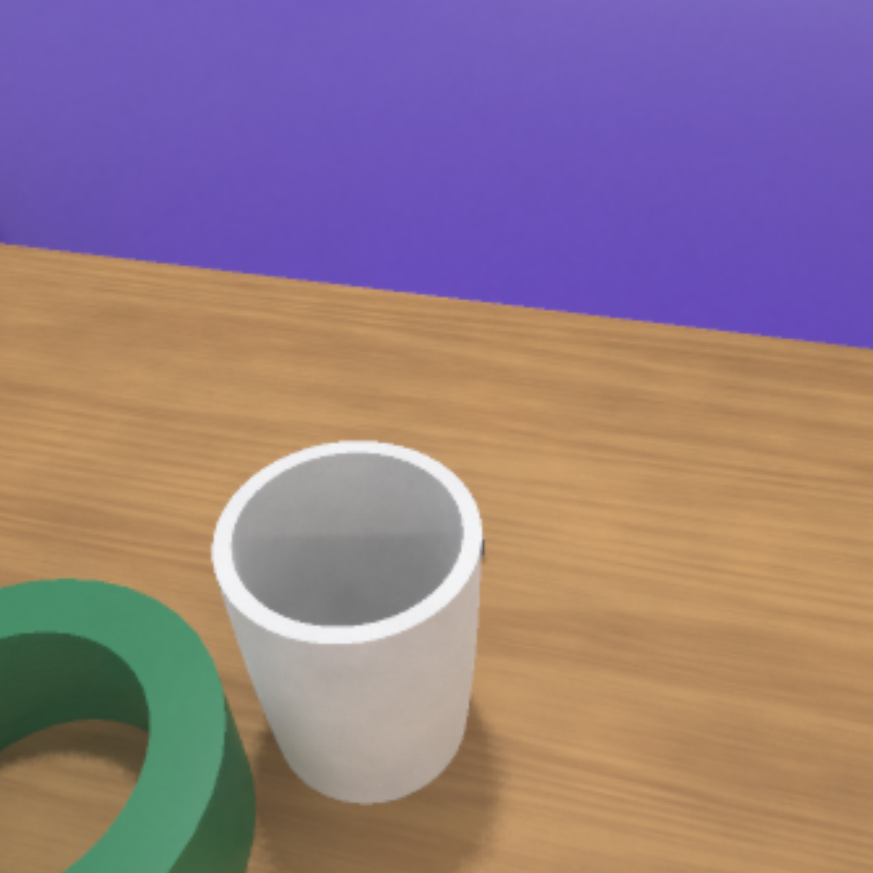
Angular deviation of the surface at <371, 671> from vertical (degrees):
0
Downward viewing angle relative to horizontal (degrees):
42
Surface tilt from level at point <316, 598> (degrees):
87
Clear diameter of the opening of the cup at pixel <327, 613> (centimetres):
6
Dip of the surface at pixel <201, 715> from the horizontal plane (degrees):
0
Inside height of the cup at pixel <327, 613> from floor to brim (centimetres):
8
